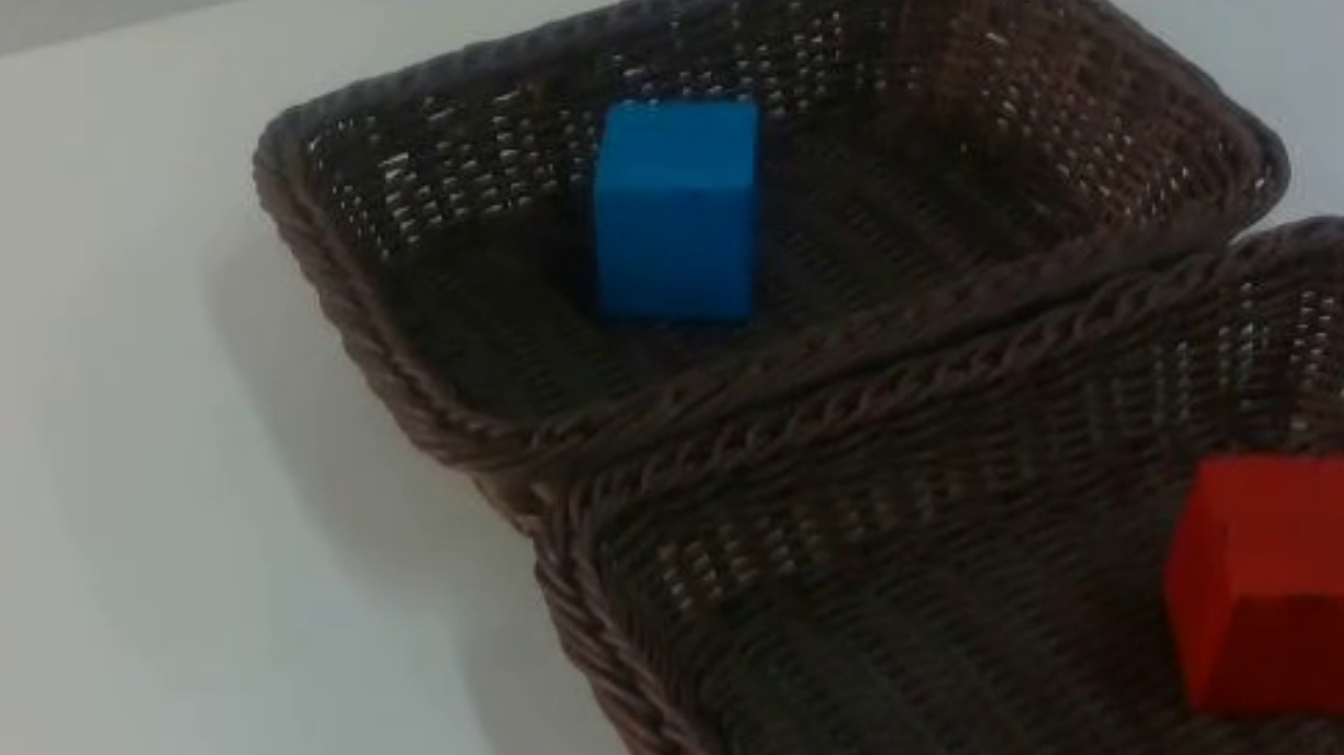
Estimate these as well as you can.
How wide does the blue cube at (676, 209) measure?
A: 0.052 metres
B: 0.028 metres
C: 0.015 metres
A
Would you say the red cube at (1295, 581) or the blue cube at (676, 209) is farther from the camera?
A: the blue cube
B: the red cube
A
